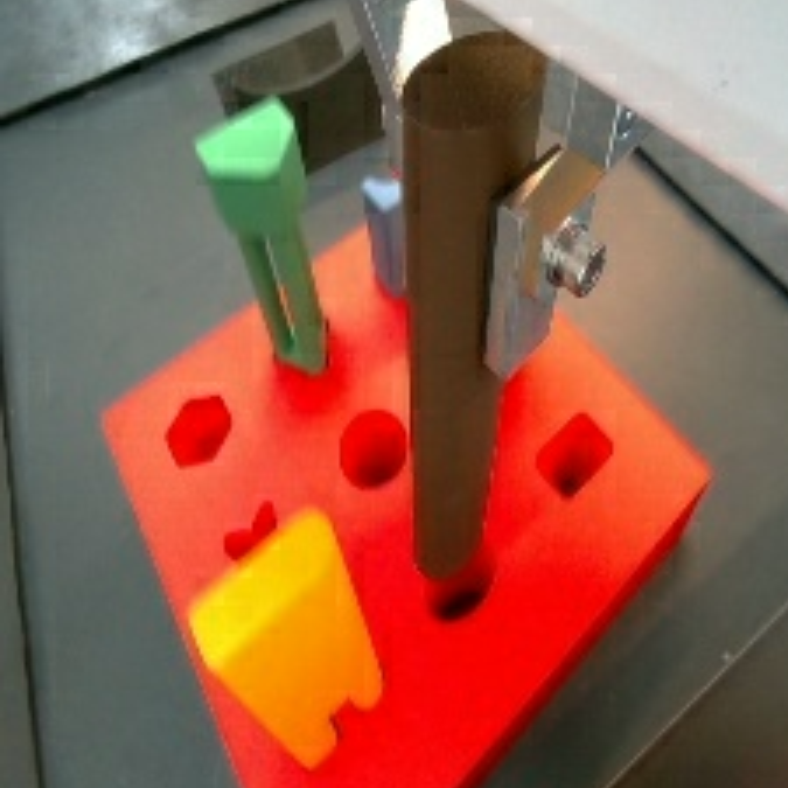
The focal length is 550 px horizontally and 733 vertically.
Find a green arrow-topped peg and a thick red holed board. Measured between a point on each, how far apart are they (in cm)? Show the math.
Green arrow-topped peg: at (253, 166), depth: about 22.4 cm
Thick red holed board: at (593, 488), depth: about 26.5 cm
Difference across the image: about 18.3 cm
Depth difference = 26.5 - 22.4 = 4.1 cm
Distance = sqrt(difference across the image^2 + depth difference^2) = sqrt(18.3^2 + 4.1^2) = 18.8 cm
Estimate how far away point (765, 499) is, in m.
0.312
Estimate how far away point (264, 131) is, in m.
0.235
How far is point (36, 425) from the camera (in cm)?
36.2
